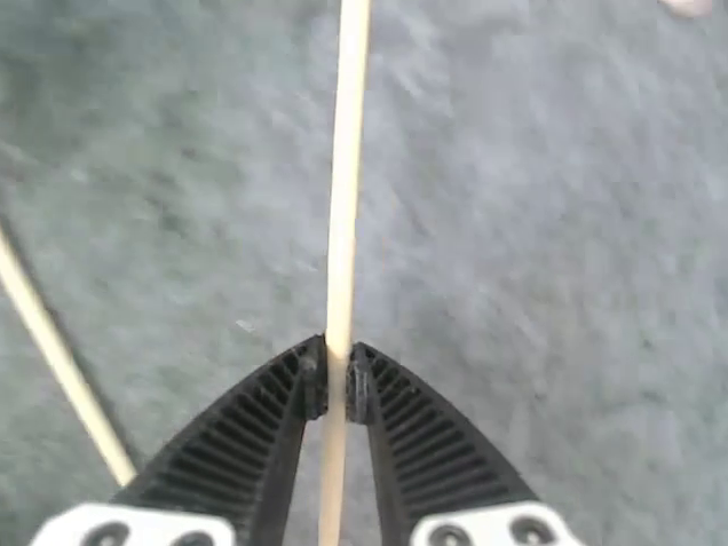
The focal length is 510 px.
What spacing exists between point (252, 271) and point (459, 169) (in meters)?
0.08

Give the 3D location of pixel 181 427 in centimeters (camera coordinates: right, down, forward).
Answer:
(-6.1, 5.2, 17.5)

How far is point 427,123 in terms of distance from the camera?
186 millimetres

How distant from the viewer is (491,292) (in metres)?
0.19

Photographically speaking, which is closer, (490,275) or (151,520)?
(151,520)

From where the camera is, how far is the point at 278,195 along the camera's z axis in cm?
17.8

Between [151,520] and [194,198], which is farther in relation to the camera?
[194,198]

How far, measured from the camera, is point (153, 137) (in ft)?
0.56

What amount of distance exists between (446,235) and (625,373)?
0.306 ft

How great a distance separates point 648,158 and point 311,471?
0.578ft

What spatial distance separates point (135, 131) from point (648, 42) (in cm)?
19.4

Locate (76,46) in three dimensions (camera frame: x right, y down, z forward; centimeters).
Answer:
(-9.1, -7.2, 16.6)

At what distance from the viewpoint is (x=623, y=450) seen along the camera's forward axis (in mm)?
206

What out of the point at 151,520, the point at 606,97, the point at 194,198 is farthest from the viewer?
the point at 606,97

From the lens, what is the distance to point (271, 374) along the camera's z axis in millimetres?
115

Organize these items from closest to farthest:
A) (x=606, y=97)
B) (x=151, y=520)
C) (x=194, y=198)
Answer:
(x=151, y=520), (x=194, y=198), (x=606, y=97)

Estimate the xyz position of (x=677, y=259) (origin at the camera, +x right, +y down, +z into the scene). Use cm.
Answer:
(12.7, -0.6, 20.7)

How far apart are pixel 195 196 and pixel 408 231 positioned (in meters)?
0.07

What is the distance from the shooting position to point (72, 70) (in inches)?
6.52

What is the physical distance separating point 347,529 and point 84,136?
16.0cm

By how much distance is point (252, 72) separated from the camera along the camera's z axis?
175mm

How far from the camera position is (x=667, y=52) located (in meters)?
0.20

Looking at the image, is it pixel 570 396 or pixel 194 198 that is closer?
pixel 194 198
